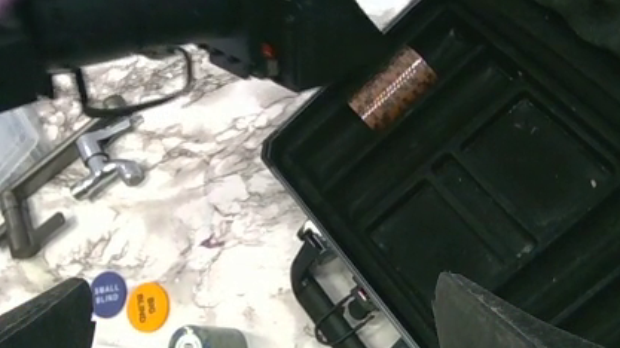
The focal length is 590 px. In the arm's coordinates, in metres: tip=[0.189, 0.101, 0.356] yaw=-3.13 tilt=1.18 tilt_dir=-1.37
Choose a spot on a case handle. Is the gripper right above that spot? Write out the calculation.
Case handle: at (342, 324)
Going straight down, the gripper lands at: (467, 345)
Offset right in the picture ≈ -0.094 m
Offset up in the picture ≈ 0.019 m
Picture right, in the arm's axes = (cos(yaw), sin(yaw)) = (cos(-3.13), sin(-3.13)) = (-1.000, -0.012)
Picture up, in the arm's axes = (-sin(yaw), cos(yaw)) = (0.012, -1.000)
Move = offset right × picture right + offset up × picture up = -0.094 × (-1.000, -0.012) + 0.019 × (0.012, -1.000) = (0.094, -0.018) m
Goal = tip + move = (0.189, 0.101) + (0.094, -0.018) = (0.283, 0.083) m
Length of the move = √(0.094² + (-0.018)²) = 0.096 m
Lined up (within 0.02 m)? 0.096 ≥ 0.02, so no
